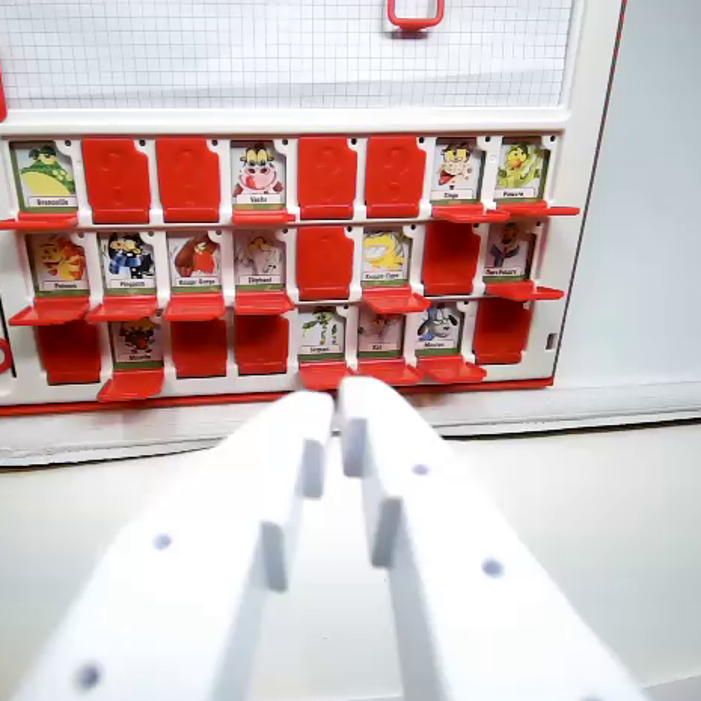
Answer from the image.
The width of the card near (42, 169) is 2.5 centimeters.
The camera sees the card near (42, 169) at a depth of 23.0 centimeters.
